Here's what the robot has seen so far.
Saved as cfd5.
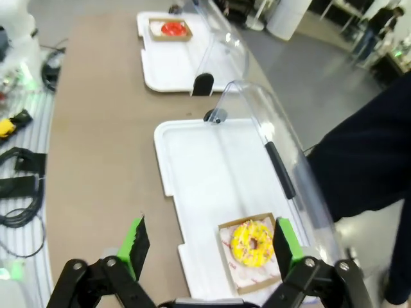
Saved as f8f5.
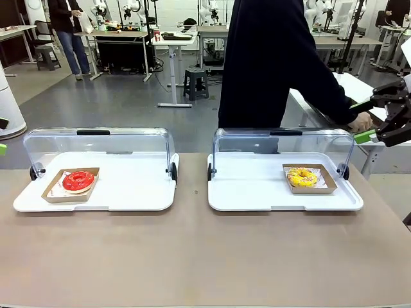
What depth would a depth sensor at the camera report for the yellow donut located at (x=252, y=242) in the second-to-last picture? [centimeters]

43 cm

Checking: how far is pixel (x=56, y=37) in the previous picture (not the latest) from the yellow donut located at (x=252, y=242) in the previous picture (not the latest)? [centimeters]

238 cm

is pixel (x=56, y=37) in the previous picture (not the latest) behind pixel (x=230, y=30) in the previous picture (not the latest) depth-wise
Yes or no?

Yes

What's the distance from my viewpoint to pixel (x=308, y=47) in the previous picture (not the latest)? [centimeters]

324 cm

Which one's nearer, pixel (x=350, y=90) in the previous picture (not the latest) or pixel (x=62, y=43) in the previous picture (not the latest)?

Pixel (x=62, y=43) in the previous picture (not the latest)

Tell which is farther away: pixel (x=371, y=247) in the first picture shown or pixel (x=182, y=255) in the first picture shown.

Pixel (x=371, y=247) in the first picture shown

